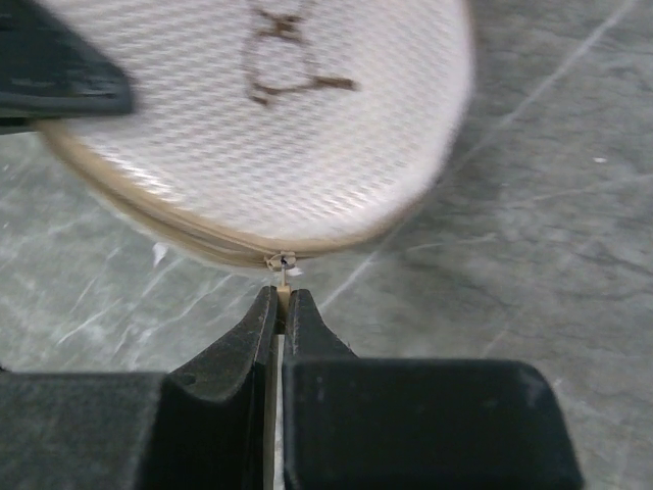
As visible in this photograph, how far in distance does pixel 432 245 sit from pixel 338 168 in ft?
0.343

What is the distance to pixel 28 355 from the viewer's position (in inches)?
10.79

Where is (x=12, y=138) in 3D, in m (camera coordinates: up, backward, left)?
(0.079, -0.314, 0.233)

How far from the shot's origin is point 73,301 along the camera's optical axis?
27.6 centimetres

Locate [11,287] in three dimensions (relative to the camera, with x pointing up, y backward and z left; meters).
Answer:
(-0.029, -0.287, 0.213)

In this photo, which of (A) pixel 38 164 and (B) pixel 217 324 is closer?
(B) pixel 217 324

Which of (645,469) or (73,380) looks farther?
(645,469)

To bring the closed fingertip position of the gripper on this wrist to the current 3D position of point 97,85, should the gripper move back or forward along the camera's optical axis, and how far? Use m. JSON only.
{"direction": "back", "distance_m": 0.023}

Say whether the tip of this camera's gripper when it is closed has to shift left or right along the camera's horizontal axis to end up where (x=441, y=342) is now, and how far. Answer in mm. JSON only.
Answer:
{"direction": "right", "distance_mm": 72}

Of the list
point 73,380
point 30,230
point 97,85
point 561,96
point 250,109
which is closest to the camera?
point 73,380

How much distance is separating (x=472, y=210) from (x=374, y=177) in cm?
10.3

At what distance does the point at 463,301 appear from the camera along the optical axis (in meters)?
0.233

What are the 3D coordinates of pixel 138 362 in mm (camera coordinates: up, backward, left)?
(-70, -259, 113)

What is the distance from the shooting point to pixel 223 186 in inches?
5.61

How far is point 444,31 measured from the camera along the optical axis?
0.568ft

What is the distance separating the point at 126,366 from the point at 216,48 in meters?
0.199

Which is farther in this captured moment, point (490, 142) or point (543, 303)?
point (490, 142)

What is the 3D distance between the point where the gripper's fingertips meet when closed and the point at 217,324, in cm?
12.1

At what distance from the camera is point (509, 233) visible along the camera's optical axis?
236mm

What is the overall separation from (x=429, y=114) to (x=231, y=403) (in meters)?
0.146

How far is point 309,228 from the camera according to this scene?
15.0 cm

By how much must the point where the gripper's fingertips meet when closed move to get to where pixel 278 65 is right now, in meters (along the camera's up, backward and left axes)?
(0.080, -0.003, 0.004)

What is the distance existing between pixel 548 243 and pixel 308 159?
146mm

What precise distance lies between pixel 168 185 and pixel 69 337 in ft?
0.633

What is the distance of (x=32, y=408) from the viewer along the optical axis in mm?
31

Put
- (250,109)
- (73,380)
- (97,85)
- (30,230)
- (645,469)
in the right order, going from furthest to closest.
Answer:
(30,230)
(645,469)
(250,109)
(97,85)
(73,380)

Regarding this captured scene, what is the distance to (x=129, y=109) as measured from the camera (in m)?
0.132
